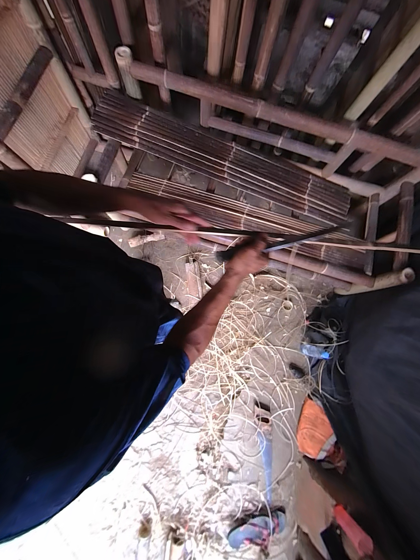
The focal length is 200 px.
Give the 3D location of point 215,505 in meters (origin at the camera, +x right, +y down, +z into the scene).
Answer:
(0.029, 1.283, 1.118)

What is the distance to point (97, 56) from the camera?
0.981 m

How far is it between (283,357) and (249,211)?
96.8 cm

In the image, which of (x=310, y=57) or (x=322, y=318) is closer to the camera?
(x=322, y=318)

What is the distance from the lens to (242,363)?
128.5 cm

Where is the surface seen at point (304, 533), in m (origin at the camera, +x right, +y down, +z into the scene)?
(0.494, 1.325, 1.026)

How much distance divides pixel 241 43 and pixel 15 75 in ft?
3.346

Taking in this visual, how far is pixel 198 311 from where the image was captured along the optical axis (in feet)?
1.386

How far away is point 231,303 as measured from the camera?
4.473 ft

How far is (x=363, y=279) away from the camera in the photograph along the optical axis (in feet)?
3.733

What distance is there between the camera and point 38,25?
0.844 m

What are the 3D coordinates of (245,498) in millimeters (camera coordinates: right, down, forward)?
(204, 1252, 1125)

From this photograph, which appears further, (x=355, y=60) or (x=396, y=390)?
(x=355, y=60)

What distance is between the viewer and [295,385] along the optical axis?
1268 mm

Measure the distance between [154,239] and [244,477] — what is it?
1.575 meters

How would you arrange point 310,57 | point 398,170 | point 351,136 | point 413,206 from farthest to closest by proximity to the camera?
point 310,57 > point 398,170 > point 413,206 > point 351,136

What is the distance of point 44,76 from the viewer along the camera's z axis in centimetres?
94.4

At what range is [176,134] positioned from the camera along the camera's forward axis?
1.091 meters

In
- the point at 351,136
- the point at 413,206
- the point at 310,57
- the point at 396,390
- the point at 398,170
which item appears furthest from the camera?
the point at 310,57

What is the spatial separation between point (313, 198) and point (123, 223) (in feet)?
3.846

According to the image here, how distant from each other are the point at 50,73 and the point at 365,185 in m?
1.862

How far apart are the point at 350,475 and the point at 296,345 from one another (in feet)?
2.221
